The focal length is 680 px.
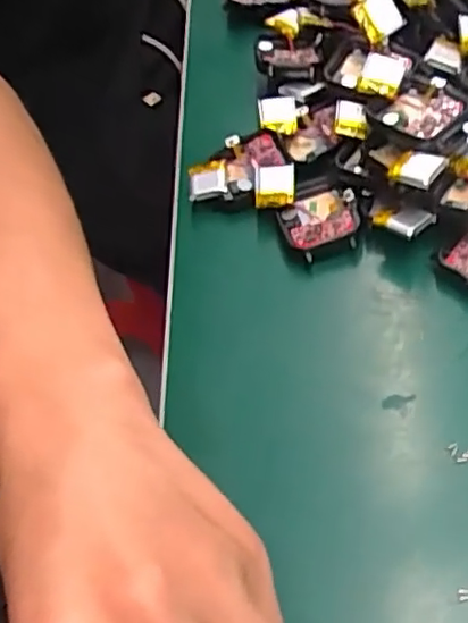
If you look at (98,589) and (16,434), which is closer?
(98,589)

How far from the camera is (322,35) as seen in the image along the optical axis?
1.309ft

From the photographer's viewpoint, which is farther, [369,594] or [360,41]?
[360,41]

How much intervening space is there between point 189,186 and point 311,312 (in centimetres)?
9.5

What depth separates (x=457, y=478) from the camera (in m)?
0.250

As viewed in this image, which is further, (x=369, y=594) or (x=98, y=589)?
(x=369, y=594)

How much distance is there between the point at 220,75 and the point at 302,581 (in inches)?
12.23

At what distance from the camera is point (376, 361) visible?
0.953ft

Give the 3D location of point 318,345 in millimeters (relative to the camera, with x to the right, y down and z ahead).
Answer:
(38, 16, 302)

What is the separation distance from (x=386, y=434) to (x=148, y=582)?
0.132 meters

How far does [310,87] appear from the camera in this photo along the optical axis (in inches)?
15.05

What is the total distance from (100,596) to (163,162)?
26.29 inches

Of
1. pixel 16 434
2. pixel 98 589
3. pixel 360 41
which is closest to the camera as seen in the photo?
pixel 98 589

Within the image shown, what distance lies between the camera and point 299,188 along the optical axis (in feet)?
1.176

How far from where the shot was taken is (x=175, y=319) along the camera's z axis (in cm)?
31.9

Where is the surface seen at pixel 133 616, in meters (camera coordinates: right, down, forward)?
(-0.025, 0.076, 0.164)

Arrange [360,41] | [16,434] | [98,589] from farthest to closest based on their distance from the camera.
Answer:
[360,41] → [16,434] → [98,589]

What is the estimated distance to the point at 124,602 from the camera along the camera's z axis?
0.541 ft

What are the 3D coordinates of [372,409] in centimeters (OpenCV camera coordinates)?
(5.8, 4.1, 27.7)

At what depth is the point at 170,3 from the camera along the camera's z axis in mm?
867

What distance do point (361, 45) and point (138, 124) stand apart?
47.7 cm

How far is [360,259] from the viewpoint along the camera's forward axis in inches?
13.19

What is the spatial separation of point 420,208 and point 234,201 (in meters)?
0.097
